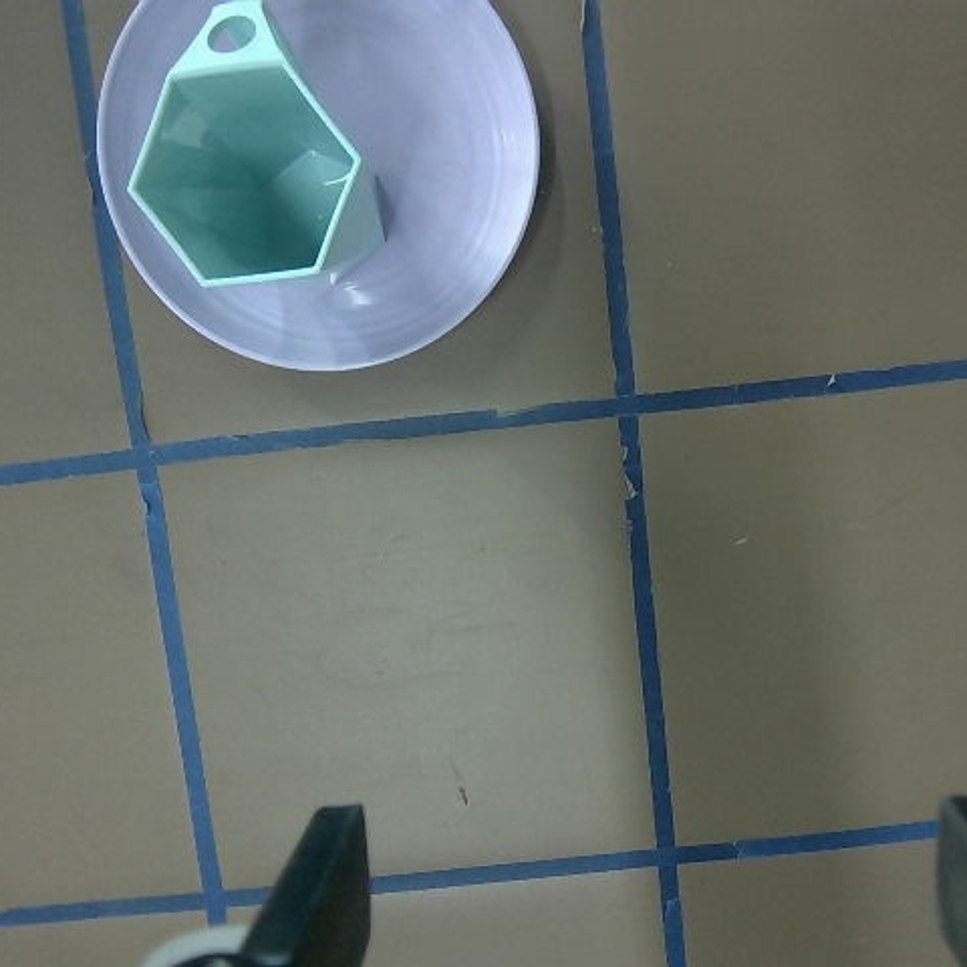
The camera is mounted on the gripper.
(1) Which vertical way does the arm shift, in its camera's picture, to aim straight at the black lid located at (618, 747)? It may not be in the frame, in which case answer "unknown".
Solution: unknown
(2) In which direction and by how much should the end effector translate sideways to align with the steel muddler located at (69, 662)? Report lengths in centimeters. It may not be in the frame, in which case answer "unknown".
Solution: unknown
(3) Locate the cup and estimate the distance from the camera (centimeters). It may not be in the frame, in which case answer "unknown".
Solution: (248, 170), 42.7 cm
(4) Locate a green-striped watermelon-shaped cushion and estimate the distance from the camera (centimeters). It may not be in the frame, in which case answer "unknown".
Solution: unknown
